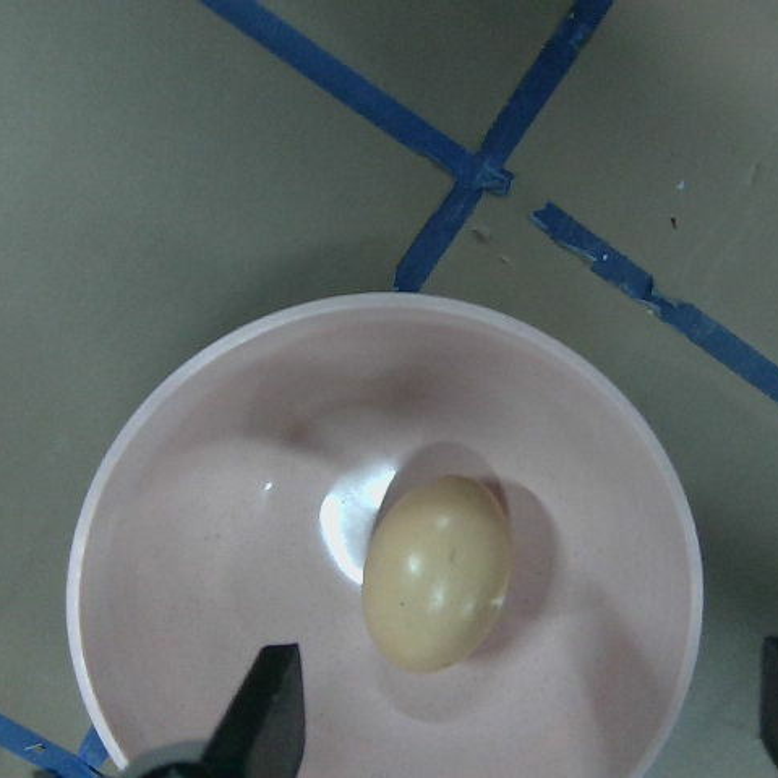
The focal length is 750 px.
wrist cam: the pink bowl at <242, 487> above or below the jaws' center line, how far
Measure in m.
Just 0.025 m up.
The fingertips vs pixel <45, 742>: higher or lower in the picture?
In the picture, the fingertips appear higher than pixel <45, 742>.
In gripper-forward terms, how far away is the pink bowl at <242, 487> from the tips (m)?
It's 0.055 m.
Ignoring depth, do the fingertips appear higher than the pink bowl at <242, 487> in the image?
No.
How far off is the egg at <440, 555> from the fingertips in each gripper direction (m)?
You'd move 0.020 m to the left, 0.009 m up and 0.042 m forward.
